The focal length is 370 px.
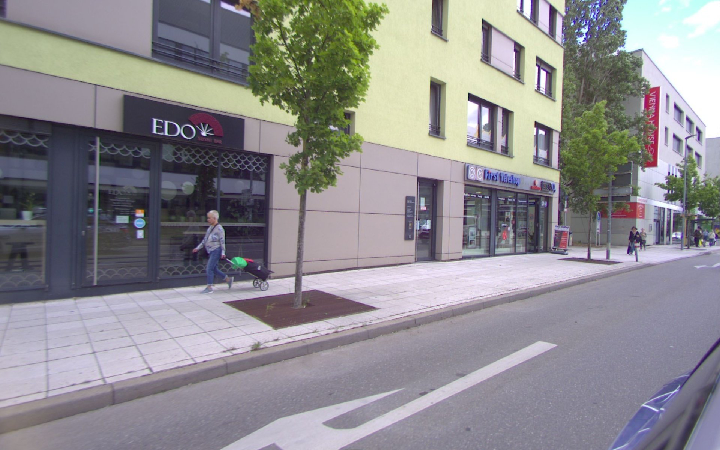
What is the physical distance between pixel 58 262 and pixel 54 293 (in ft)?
1.71

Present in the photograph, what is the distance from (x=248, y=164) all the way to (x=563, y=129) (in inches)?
818

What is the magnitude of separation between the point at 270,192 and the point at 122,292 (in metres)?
3.60

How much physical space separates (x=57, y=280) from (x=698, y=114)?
59.6m

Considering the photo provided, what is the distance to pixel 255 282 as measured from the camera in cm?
793

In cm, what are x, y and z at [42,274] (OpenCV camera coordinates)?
(-532, 88, 633)

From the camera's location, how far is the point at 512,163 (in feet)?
52.5

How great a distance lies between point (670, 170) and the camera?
3527cm

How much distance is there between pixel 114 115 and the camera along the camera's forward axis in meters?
6.77

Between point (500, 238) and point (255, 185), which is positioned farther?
point (500, 238)

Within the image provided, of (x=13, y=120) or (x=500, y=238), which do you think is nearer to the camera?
(x=13, y=120)

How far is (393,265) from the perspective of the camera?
11450 mm

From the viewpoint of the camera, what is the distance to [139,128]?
6.95 meters

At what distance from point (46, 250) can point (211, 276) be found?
271 cm

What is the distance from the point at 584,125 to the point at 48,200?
18206 millimetres

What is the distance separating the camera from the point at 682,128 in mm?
38343

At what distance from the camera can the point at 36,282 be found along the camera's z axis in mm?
6401

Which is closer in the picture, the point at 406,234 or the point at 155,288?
the point at 155,288

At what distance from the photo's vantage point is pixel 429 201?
14.4 metres

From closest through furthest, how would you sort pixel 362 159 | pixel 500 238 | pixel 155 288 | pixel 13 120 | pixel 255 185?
pixel 13 120, pixel 155 288, pixel 255 185, pixel 362 159, pixel 500 238

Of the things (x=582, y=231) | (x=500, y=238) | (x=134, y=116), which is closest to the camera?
(x=134, y=116)

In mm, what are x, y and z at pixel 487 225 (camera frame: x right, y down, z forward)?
(5584, 195, 15720)

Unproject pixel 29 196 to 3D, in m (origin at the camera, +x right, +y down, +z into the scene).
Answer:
(-5.51, -0.39, 6.31)
